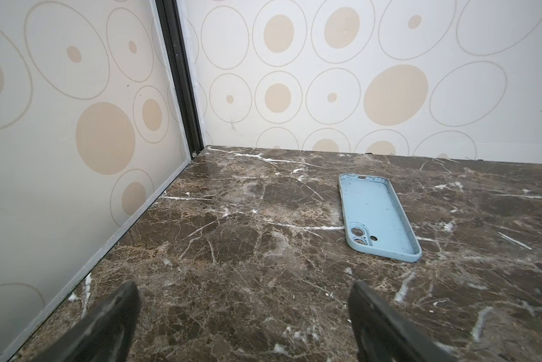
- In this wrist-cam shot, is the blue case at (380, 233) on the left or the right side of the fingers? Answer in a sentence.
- To reach the blue case at (380, 233), the hand has to go right.
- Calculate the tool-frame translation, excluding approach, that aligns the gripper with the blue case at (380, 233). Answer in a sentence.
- The in-plane displacement from the gripper axis to the blue case at (380, 233) amounts to 0.172 metres right and 0.090 metres down.
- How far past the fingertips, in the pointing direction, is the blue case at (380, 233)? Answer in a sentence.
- The forward offset of the blue case at (380, 233) from the gripper's fingertips along the approach axis is 0.137 metres.
